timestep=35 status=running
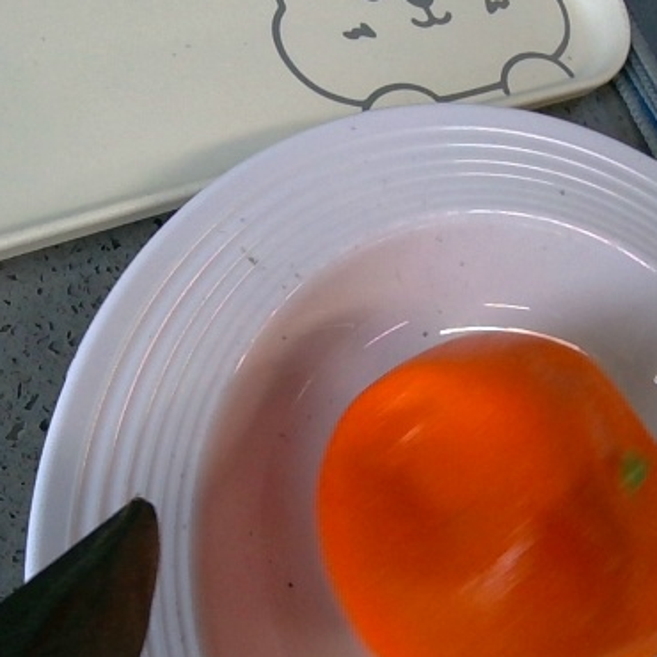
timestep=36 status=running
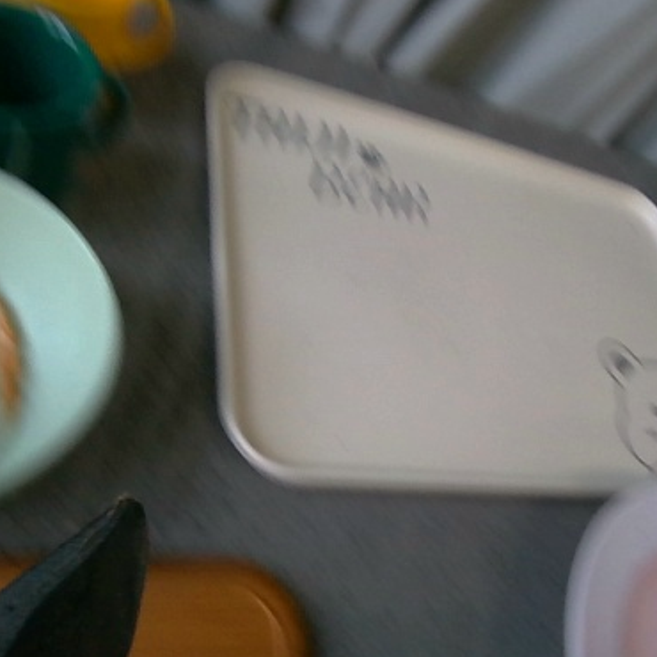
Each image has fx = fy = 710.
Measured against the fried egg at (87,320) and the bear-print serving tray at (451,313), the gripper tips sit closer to the fried egg.
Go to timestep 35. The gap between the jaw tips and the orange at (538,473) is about 1.3 in.
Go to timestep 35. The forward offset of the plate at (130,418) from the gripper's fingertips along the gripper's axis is 1.4 in.
